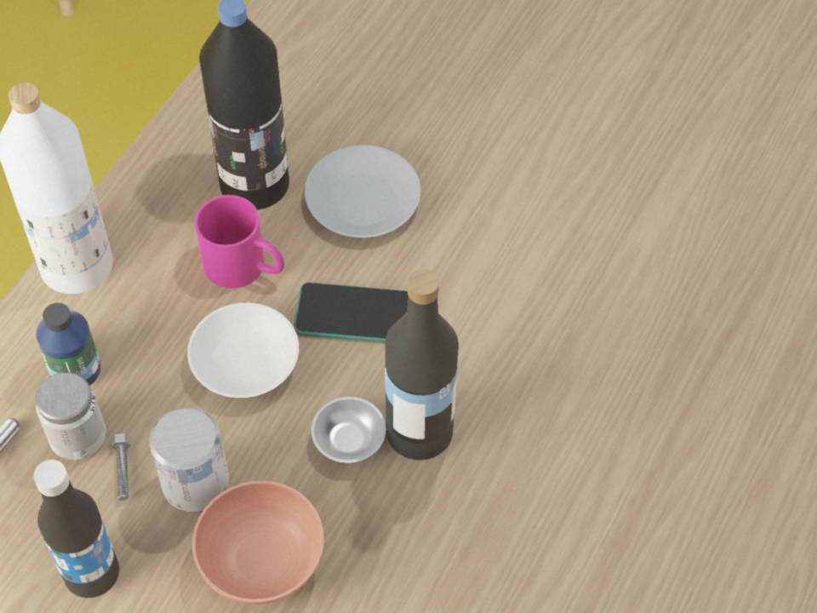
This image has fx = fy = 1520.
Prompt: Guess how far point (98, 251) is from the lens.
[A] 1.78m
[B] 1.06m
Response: A

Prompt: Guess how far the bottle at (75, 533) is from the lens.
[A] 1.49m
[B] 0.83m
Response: A

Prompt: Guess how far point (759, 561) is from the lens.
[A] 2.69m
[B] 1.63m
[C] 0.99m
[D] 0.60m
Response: B

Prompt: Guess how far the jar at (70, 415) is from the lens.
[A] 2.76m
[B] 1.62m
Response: B

